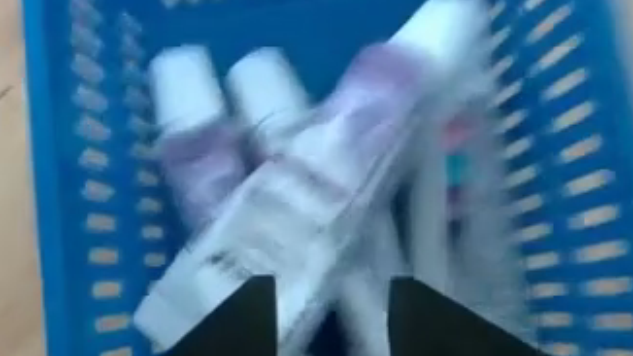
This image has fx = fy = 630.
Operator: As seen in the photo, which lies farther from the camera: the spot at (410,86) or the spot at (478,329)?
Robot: Ranking the spot at (410,86) and the spot at (478,329) by depth, the farther comes out as the spot at (410,86).
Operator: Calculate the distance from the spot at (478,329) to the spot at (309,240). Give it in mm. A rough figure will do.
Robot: As the crow flies, the spot at (478,329) to the spot at (309,240) is 53 millimetres.
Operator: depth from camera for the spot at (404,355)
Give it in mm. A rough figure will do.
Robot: The depth of the spot at (404,355) is 95 millimetres.
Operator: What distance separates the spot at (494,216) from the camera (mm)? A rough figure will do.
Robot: The spot at (494,216) lies at roughly 156 millimetres from the camera.
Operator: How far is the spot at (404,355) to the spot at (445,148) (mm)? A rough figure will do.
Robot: The spot at (445,148) lies at a distance from the spot at (404,355) of about 68 millimetres.
